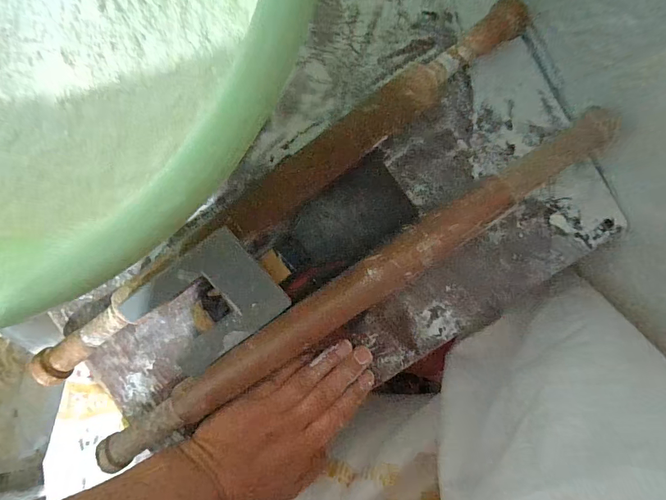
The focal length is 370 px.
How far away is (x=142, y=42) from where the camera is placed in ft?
0.779

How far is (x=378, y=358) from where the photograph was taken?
32.3cm

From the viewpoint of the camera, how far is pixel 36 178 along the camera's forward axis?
247 millimetres

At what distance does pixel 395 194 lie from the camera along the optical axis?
12.06 inches

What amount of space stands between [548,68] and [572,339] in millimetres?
218

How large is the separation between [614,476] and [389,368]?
0.164 metres

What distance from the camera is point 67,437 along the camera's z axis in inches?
22.04

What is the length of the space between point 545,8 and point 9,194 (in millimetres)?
401

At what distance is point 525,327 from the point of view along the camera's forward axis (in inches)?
13.53

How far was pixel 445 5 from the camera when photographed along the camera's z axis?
0.296 m

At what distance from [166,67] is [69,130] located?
0.244 ft

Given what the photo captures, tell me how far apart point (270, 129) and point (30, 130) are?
0.158 m

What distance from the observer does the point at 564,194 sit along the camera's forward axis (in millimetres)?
314

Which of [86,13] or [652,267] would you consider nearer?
[86,13]

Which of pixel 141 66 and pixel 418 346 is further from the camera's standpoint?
pixel 418 346

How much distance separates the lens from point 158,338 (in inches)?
12.39

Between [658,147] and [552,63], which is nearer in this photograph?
[658,147]

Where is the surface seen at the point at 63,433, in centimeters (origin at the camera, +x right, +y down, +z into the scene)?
(-40.6, 27.6, 55.7)

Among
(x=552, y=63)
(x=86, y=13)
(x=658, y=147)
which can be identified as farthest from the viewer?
(x=552, y=63)

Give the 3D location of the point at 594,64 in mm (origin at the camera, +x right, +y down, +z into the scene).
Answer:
(186, -132, 263)

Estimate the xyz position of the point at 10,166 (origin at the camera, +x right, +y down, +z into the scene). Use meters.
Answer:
(-0.210, -0.054, 0.241)

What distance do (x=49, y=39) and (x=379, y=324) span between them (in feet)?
0.985

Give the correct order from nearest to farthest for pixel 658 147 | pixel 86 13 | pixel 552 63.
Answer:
1. pixel 86 13
2. pixel 658 147
3. pixel 552 63
